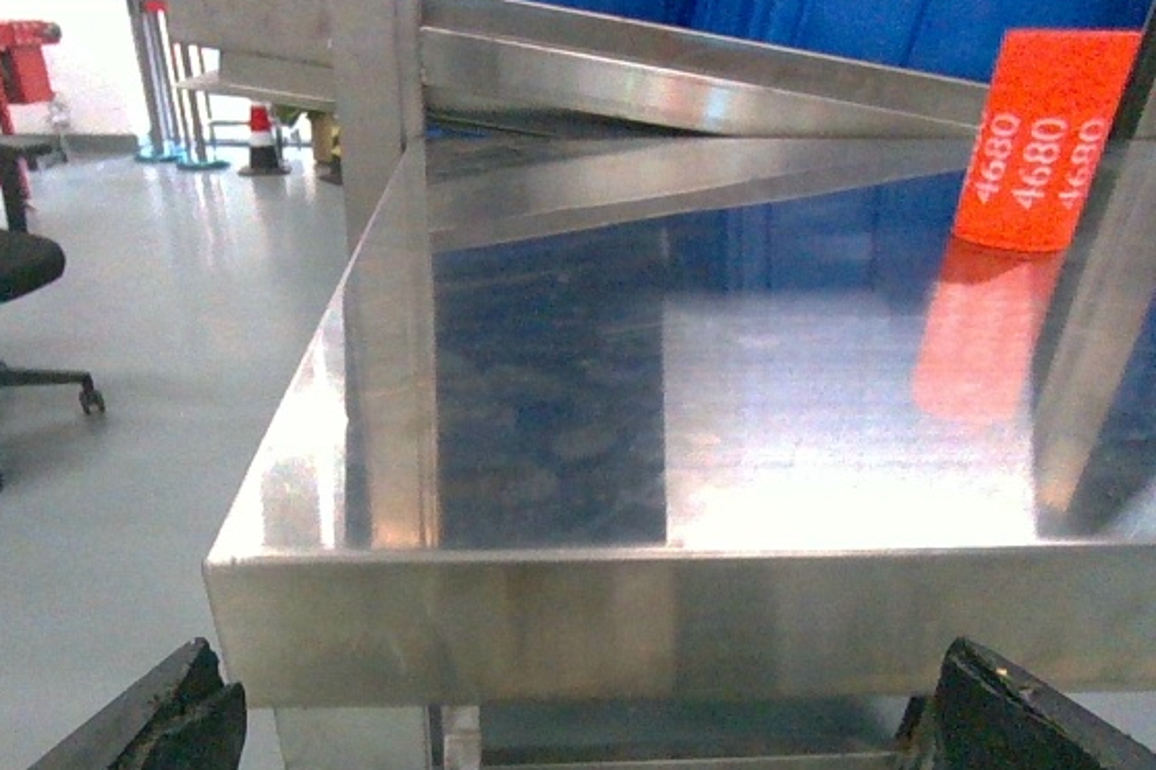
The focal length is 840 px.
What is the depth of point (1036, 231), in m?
0.360
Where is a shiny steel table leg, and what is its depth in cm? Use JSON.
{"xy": [355, 762], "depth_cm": 21.2}
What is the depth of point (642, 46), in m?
0.667
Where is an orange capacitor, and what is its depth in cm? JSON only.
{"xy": [1057, 88], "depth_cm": 33.0}
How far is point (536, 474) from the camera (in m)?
0.203
